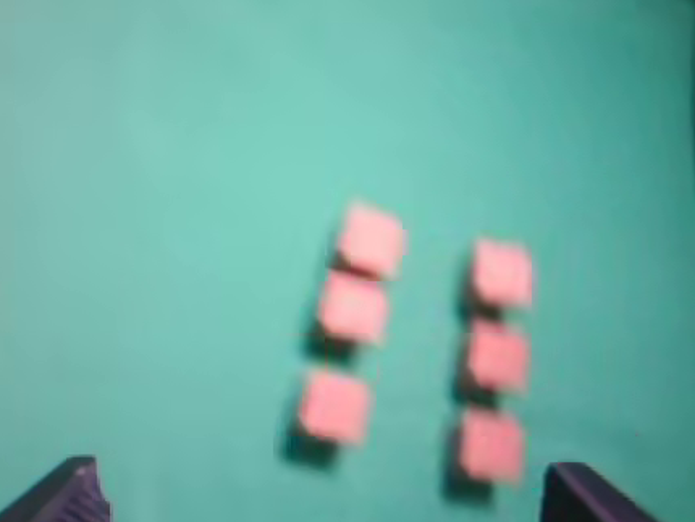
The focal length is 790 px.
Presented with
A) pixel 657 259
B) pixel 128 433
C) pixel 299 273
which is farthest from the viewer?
pixel 657 259

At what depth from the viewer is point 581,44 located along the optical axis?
57.5 centimetres

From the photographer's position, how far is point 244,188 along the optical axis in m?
0.472

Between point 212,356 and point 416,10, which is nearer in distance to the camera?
point 212,356

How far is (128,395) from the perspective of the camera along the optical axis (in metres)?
0.413

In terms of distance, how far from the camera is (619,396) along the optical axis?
482 millimetres

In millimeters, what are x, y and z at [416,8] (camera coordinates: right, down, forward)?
(47, -173, 550)

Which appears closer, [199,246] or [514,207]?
[199,246]

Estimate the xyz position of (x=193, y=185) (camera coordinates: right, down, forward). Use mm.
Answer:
(-91, -45, 464)

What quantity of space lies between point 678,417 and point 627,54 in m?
0.262

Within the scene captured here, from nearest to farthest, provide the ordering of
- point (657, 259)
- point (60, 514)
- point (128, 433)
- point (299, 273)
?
point (60, 514)
point (128, 433)
point (299, 273)
point (657, 259)

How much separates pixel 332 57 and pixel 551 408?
0.260 m

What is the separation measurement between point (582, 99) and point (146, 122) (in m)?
0.297

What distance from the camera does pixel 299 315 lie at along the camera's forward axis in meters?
0.450

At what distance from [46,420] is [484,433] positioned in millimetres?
228

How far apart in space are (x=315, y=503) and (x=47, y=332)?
16.7 cm

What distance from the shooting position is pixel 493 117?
53.5 cm

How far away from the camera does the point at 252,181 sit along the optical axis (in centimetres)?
47.5

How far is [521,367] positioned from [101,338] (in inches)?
9.12

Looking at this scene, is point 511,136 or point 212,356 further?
point 511,136

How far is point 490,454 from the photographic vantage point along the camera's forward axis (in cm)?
42.2

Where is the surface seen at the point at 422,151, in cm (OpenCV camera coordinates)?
(4.8, -7.1, 51.2)

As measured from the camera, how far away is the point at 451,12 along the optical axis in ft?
1.825
